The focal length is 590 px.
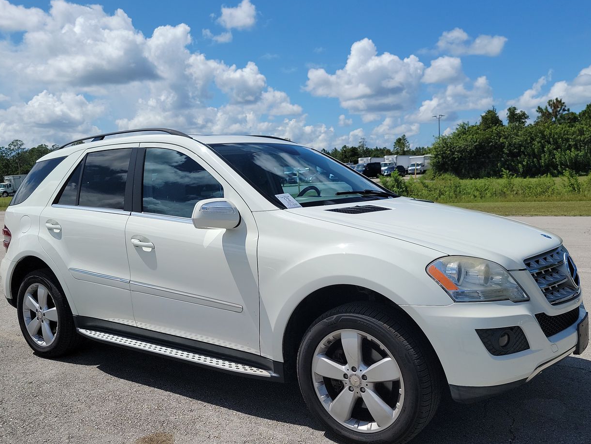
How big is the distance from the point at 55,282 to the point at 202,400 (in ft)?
5.79

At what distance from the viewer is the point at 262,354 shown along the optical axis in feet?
11.8

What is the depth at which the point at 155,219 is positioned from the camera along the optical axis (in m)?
4.13

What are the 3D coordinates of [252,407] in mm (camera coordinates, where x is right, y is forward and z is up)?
(-288, 3947, -1258)

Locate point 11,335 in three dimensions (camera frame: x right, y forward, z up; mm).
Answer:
(-2885, 5920, -1157)

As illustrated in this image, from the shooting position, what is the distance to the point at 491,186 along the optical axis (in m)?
26.9

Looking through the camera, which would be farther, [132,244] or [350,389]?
[132,244]

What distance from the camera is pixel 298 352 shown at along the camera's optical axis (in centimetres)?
348

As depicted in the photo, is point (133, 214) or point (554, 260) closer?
point (554, 260)

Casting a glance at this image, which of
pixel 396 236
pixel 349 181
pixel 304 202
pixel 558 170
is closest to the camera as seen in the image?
pixel 396 236

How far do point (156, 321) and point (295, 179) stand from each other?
4.59ft

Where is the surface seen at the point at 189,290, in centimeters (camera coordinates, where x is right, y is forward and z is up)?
(-70, 387, -45)

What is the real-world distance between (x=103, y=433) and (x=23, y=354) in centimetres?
211

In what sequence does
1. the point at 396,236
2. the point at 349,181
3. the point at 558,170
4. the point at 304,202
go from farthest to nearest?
1. the point at 558,170
2. the point at 349,181
3. the point at 304,202
4. the point at 396,236

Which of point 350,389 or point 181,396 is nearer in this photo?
point 350,389

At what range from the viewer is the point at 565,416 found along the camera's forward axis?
3.63 m

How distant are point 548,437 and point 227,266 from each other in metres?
2.13

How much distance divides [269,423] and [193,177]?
5.65 ft

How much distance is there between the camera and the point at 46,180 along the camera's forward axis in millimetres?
5186

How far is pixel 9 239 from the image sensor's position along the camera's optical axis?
5.35 m

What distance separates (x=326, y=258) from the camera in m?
3.27

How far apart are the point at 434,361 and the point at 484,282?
1.59 feet

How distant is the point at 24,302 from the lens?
5156mm
